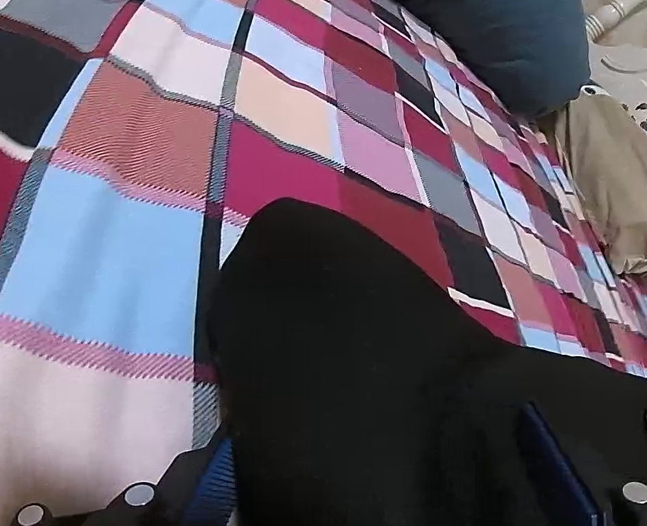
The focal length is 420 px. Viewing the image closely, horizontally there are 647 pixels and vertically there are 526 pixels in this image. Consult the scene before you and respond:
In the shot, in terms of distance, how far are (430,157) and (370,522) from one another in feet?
0.856

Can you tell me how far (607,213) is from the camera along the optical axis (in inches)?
21.86

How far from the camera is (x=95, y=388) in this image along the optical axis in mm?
91

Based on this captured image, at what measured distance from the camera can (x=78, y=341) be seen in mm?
94

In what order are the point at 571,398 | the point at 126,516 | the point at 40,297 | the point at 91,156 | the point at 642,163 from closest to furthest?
the point at 126,516 → the point at 40,297 → the point at 91,156 → the point at 571,398 → the point at 642,163

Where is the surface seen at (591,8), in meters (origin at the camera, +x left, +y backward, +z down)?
(-0.841, -1.004, -0.886)

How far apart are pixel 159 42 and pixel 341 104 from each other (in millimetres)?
120

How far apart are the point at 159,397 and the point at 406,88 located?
324mm

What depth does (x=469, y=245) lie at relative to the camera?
0.854 feet

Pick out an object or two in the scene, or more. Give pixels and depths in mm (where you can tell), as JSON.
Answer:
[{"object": "plaid bedspread", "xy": [110, 182], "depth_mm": 124}, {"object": "beige pillow", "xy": [632, 196], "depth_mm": 563}, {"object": "pants", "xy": [357, 361]}]

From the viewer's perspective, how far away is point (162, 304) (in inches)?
4.55

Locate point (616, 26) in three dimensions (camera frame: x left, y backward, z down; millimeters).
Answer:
(-911, -972, -817)

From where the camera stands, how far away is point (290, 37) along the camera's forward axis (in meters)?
0.257

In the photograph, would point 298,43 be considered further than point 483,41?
No

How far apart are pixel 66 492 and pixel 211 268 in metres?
0.081

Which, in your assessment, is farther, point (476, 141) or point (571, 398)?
point (476, 141)

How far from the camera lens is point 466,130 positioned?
40.2 centimetres

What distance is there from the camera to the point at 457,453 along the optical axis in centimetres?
11.1
